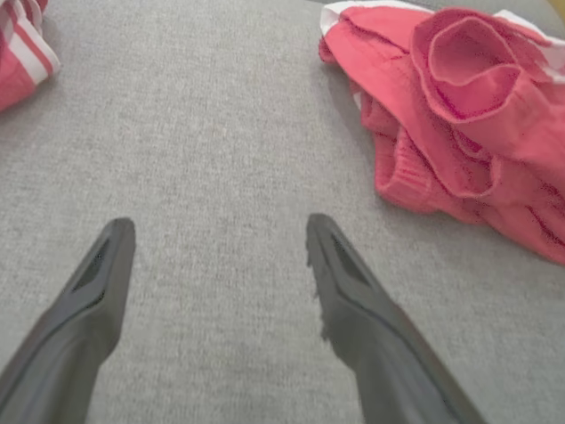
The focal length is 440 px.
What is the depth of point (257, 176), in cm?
18.9
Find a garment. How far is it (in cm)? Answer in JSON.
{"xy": [513, 147], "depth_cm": 15.3}
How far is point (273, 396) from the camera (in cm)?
13.3
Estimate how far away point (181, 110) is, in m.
0.211
